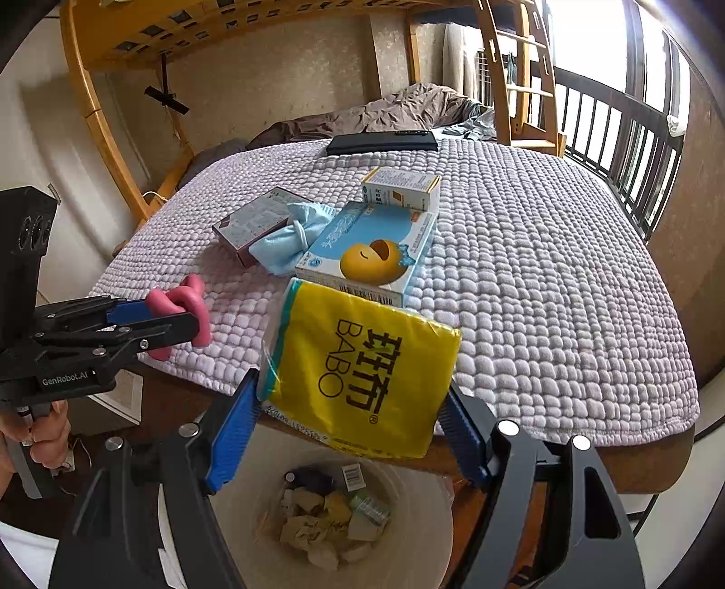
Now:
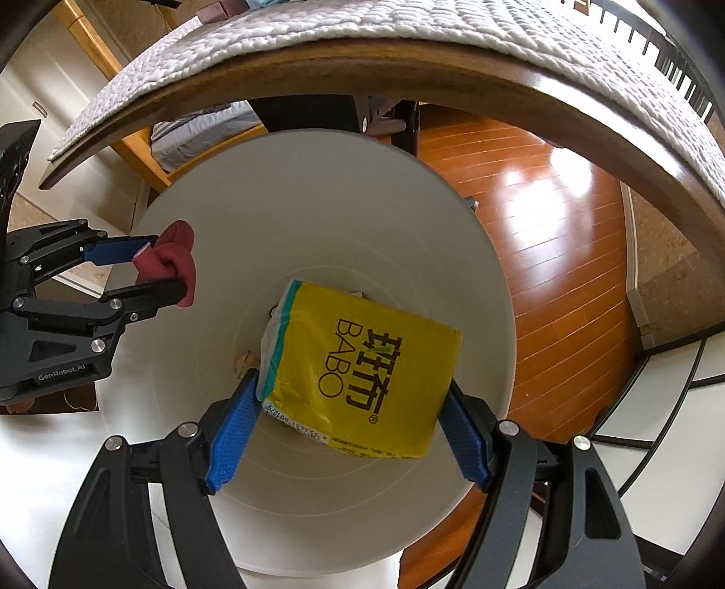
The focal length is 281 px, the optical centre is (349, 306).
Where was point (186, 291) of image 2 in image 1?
moved
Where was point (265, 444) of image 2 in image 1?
[281, 564]
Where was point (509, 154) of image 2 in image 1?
hidden
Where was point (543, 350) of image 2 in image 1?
hidden
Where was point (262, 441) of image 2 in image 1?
[279, 562]
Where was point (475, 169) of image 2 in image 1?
hidden
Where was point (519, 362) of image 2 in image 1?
hidden
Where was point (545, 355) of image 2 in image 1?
hidden
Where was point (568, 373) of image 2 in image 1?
hidden
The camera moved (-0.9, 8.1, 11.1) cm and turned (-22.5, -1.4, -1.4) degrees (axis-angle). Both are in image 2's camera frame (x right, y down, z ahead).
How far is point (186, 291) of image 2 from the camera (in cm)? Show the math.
In image 1: it moved, so can't triangulate
Estimated depth: about 13.4 cm
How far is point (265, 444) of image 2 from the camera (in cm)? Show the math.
In image 1: (281, 564)
Lens distortion: too large to triangulate
Estimated depth: about 21.6 cm
